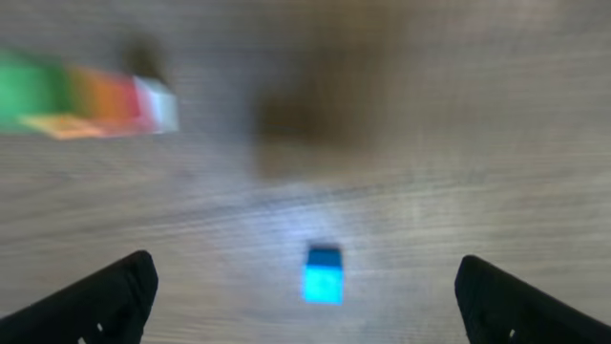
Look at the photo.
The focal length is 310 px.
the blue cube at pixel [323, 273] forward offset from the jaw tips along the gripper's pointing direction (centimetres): 8.4
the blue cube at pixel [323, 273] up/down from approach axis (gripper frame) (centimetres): down: 8.7
